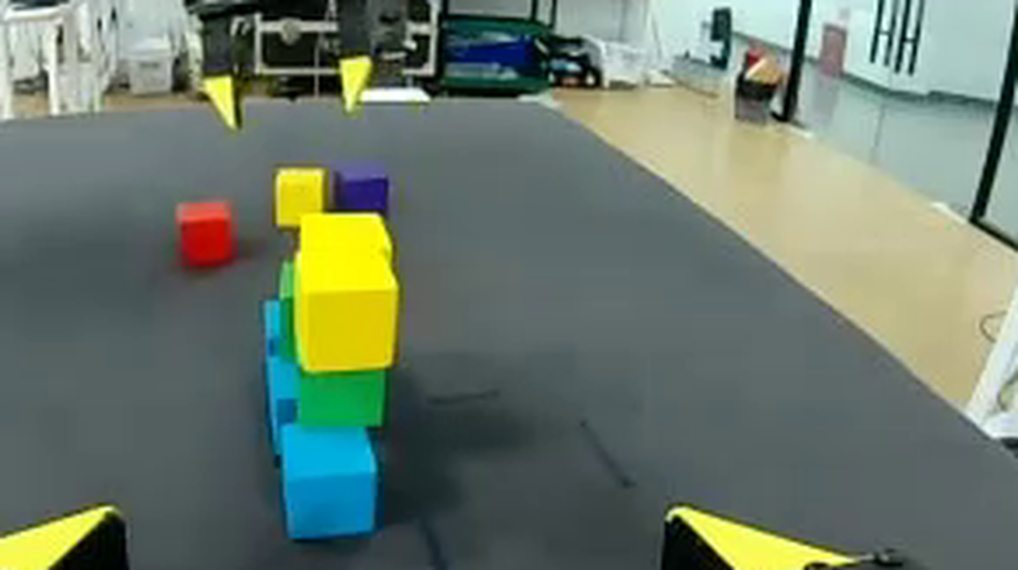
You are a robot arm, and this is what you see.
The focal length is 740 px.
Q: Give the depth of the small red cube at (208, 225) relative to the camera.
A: 421mm
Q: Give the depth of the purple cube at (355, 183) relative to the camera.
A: 494mm
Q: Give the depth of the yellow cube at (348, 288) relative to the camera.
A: 226mm
